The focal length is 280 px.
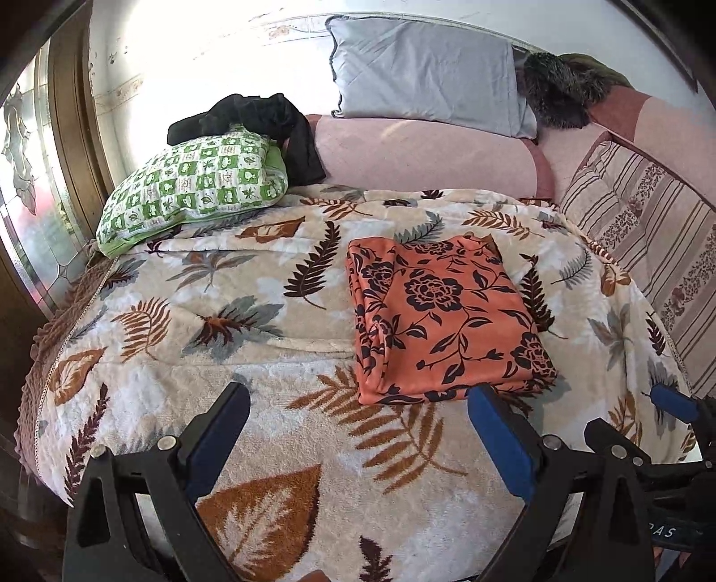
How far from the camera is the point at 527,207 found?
61.6 centimetres

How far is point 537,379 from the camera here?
9.98 inches

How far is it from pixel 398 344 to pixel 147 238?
640 mm

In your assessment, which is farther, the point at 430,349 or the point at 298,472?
the point at 430,349

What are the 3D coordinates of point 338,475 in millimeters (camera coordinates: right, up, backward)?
(-16, -149, -214)

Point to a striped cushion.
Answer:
(649, 233)

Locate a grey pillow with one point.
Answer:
[425,71]

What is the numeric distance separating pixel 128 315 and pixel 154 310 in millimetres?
64

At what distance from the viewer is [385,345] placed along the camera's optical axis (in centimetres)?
27.2

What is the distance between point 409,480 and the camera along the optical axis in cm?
21.0

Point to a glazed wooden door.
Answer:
(40, 178)

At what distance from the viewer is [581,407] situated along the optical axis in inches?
9.64

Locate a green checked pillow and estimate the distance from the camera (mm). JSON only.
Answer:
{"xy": [198, 188], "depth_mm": 483}

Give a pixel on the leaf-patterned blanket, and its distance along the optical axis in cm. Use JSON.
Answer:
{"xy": [215, 340], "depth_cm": 32.5}

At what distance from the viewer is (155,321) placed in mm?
346

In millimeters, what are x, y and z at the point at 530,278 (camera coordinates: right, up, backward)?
(314, 54, -426)

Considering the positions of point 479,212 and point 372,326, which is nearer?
point 372,326

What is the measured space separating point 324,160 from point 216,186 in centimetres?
27.3

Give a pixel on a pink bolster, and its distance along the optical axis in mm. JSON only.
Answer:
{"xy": [430, 156], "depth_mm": 610}

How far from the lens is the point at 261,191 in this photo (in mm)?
524

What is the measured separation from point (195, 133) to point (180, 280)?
40.7 cm

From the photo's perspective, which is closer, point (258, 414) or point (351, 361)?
point (258, 414)

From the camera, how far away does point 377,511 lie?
190 mm
